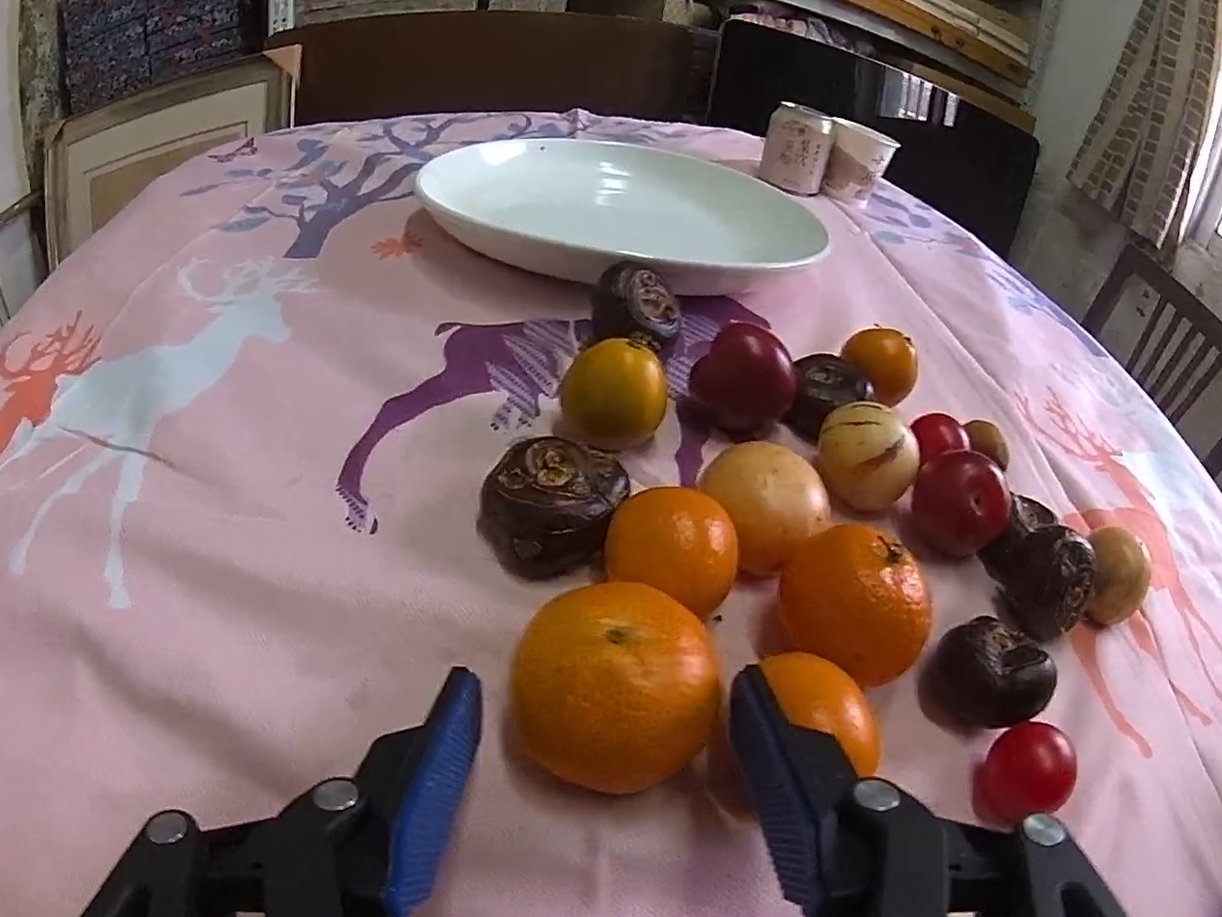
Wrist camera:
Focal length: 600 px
**The orange at [615, 673] — how wide is it in reality (cm)? Just the number.**
4.3

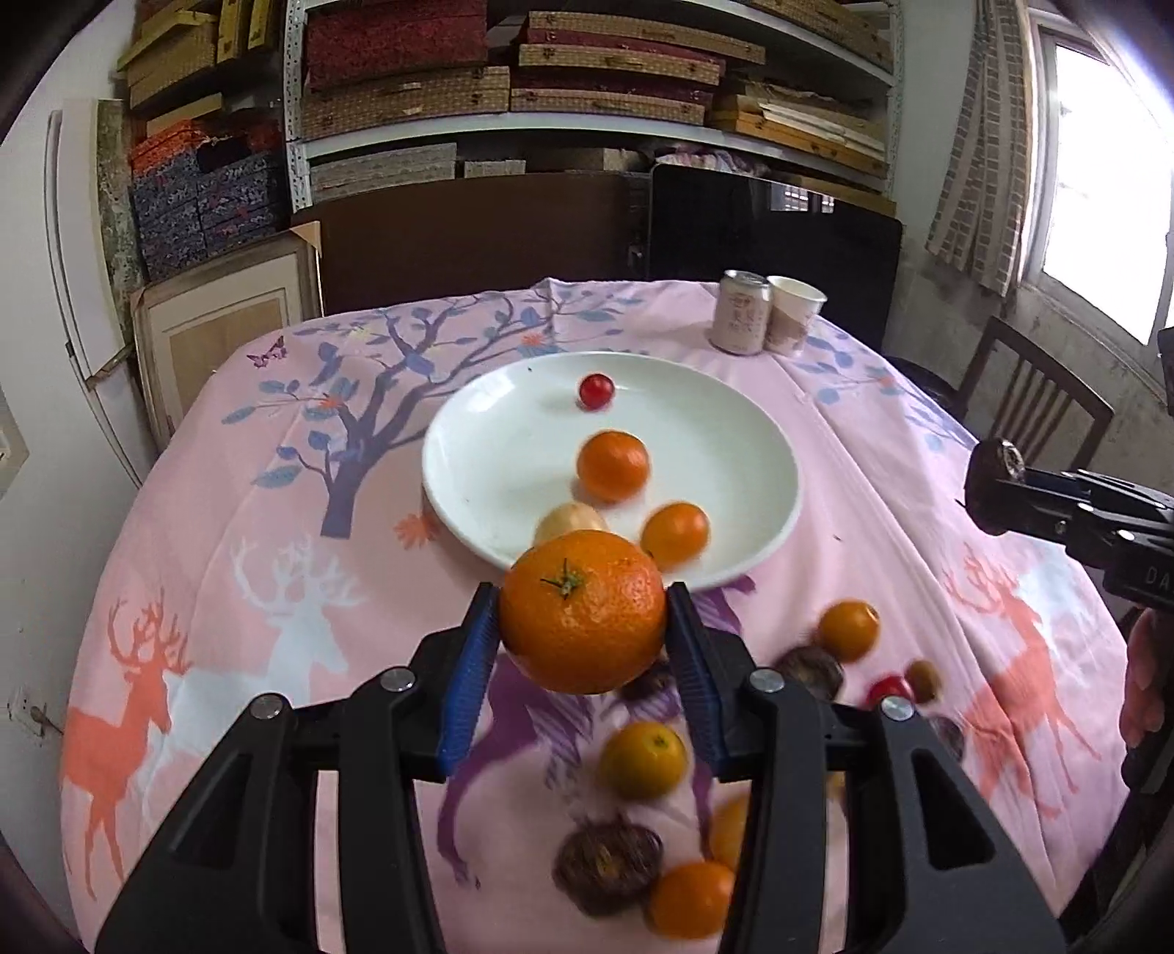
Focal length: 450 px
**The large round orange tangerine at [580, 610] — how wide is it in reality (cm)? Just the number.**
4.1

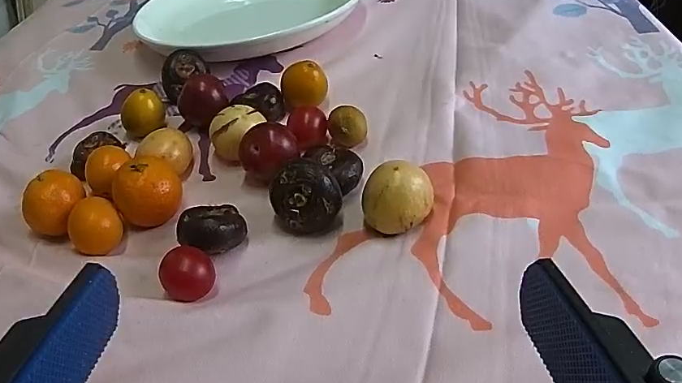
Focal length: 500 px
**The tan round fruit at [398, 196] — how wide is it in reality (cm)? Just the number.**
4.0

